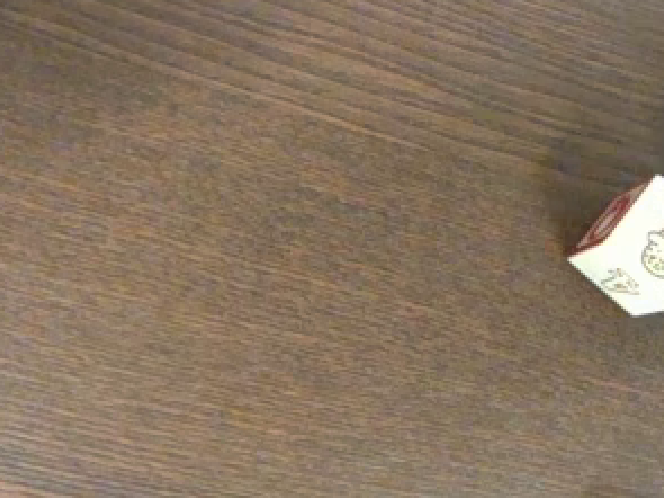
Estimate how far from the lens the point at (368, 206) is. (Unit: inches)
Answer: ~9.6 in.
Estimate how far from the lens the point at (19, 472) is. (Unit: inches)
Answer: ~8.6 in.
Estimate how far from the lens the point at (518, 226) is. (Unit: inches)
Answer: ~9.7 in.
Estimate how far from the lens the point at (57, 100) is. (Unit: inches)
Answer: ~9.5 in.
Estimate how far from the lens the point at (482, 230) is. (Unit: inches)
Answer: ~9.7 in.
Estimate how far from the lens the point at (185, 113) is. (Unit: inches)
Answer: ~9.6 in.
